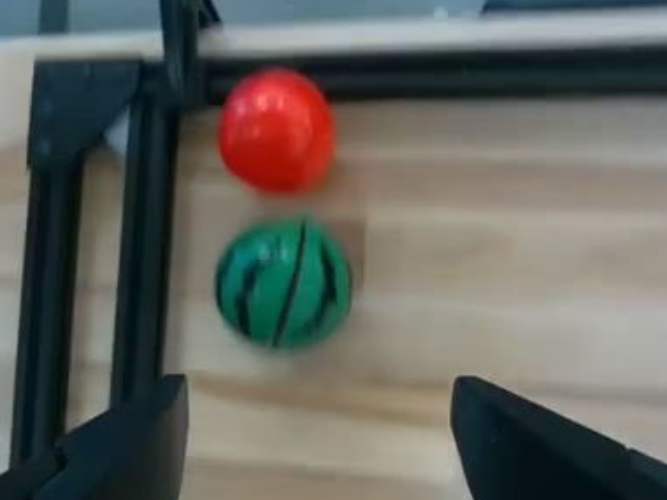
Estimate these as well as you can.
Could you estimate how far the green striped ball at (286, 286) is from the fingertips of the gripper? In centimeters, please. 12.8 centimeters
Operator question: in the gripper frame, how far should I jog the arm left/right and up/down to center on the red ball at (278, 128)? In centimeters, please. left: 0.7 centimeters; up: 4.1 centimeters
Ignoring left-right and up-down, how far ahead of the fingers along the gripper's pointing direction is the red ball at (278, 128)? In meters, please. 0.167 meters
